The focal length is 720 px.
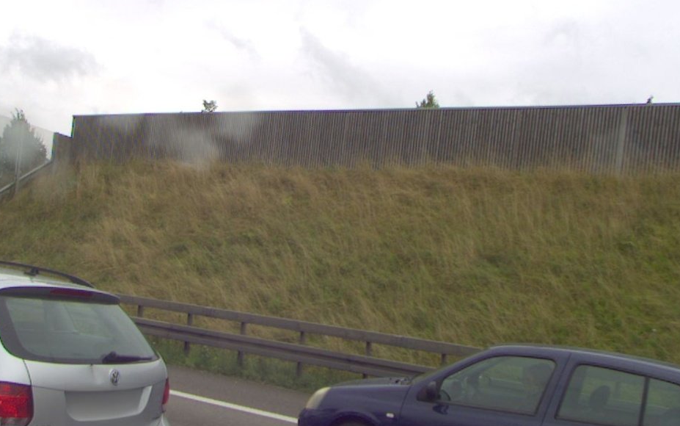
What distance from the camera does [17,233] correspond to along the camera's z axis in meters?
25.0

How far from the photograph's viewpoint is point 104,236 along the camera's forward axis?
79.5 ft

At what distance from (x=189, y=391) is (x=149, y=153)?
28851 mm

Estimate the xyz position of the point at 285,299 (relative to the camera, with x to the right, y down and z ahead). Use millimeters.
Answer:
(-1477, 2220, 19411)

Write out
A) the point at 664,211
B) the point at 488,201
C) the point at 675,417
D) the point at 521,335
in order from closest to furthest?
the point at 675,417, the point at 521,335, the point at 664,211, the point at 488,201

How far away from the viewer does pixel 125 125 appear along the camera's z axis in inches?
1243

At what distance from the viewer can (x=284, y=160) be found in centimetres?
2812

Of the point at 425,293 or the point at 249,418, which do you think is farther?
the point at 425,293

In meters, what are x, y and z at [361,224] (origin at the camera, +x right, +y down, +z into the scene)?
(0.59, 0.36, 22.48)

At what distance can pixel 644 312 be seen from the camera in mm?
17215

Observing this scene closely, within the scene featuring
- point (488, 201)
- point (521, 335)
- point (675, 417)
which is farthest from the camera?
point (488, 201)

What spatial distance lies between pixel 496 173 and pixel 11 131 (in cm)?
2626

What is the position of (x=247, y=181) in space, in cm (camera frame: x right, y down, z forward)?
(-334, -111, 2598)

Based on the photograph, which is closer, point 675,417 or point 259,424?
point 675,417

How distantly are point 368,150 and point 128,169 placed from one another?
984 centimetres

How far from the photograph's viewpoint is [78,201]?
89.7ft

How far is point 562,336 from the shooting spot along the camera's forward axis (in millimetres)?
16740

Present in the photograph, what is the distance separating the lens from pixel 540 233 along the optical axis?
2044 centimetres

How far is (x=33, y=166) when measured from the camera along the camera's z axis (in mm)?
32189

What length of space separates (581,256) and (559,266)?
72cm

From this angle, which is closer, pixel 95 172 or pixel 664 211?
pixel 664 211

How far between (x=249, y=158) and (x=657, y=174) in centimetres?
1401

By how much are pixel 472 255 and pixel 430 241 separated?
139 centimetres
